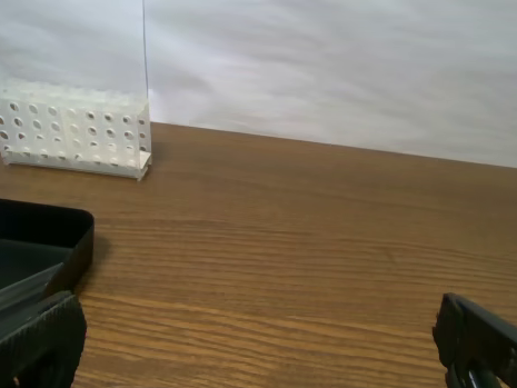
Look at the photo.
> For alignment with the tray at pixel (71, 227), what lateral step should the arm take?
left by 18.6 centimetres
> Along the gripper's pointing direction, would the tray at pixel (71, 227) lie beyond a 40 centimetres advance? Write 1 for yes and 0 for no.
0
